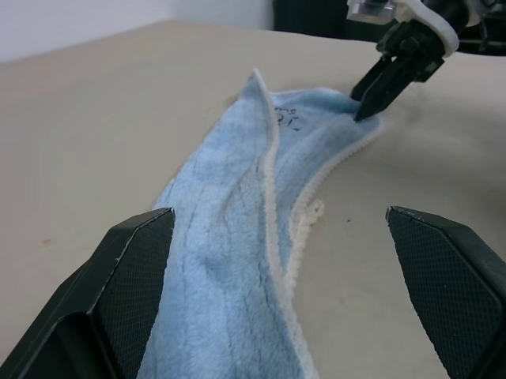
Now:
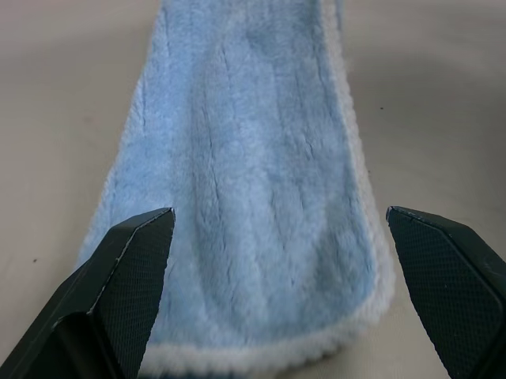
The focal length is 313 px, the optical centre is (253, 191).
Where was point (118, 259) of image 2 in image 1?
on the gripper
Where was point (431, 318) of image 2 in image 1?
on the gripper
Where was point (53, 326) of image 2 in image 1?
on the gripper
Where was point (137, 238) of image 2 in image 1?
on the gripper
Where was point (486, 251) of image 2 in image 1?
on the gripper
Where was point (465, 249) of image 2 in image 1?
on the gripper
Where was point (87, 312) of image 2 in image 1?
on the gripper
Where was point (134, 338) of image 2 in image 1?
on the gripper
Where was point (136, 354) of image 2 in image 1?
on the gripper
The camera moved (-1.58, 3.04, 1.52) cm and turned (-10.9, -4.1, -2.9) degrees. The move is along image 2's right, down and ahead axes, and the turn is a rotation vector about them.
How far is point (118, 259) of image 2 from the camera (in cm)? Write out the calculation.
Match in image 1: it moves with the camera, so can't triangulate
Depth by eye ≈ 6.5 cm
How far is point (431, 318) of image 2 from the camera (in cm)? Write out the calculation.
Match in image 1: it moves with the camera, so can't triangulate
Depth by eye ≈ 7.8 cm
